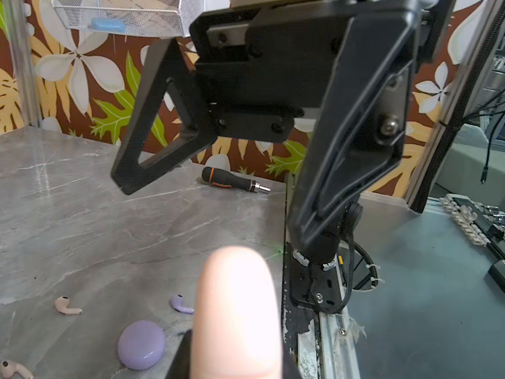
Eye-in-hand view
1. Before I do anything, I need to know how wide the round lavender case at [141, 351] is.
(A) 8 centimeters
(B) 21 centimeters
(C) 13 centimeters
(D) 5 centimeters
D
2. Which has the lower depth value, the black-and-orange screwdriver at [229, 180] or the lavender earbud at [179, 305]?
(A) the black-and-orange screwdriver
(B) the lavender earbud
B
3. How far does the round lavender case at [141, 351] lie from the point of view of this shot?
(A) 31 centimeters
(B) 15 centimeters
A
